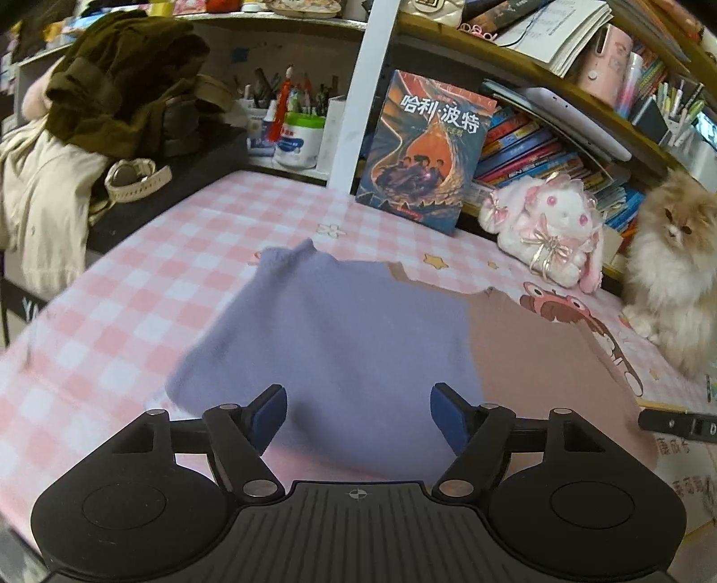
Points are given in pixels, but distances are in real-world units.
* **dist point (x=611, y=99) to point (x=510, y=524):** 0.640 metres
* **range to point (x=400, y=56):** 0.581 metres
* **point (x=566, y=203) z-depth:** 0.436 metres
